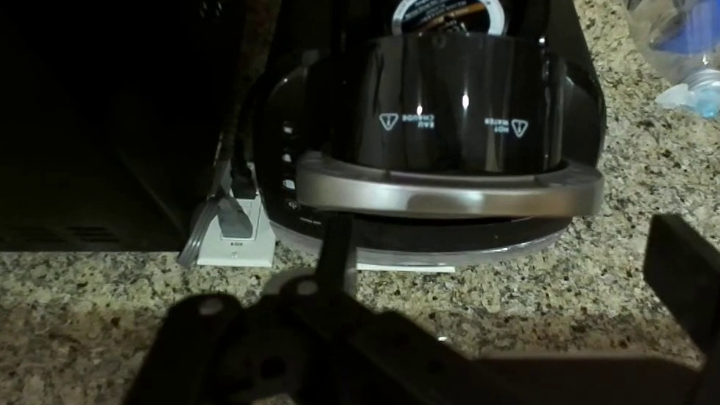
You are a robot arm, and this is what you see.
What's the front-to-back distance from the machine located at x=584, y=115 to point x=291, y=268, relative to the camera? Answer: 0.239 m
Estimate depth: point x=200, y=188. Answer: 0.443 m
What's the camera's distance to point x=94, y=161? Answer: 0.318 m
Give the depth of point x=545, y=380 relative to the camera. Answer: 0.089 m
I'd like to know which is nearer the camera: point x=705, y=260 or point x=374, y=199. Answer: point x=705, y=260
